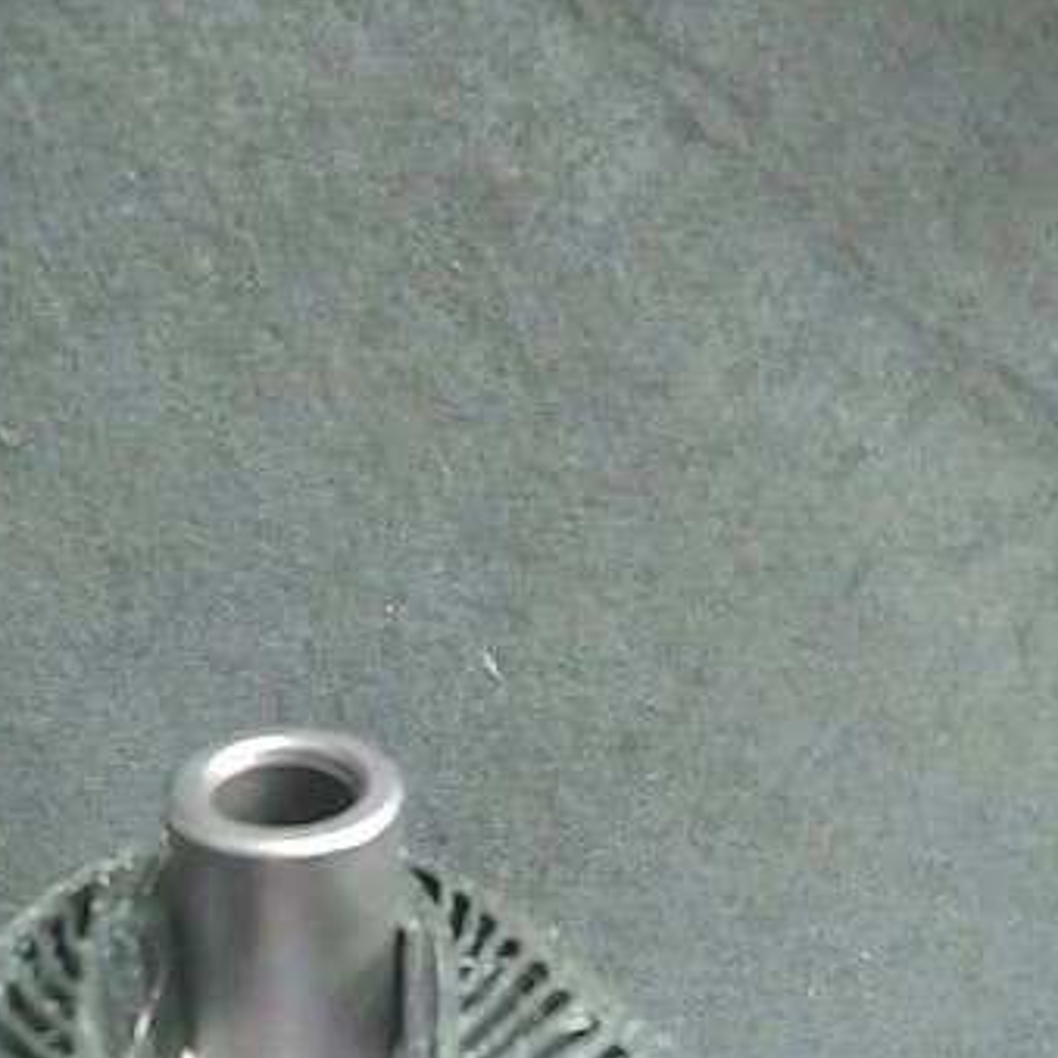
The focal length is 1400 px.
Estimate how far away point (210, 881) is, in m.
0.12
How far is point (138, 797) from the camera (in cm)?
23.9
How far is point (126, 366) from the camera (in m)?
0.24
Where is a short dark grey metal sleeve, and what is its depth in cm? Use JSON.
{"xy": [285, 872], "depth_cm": 11.2}
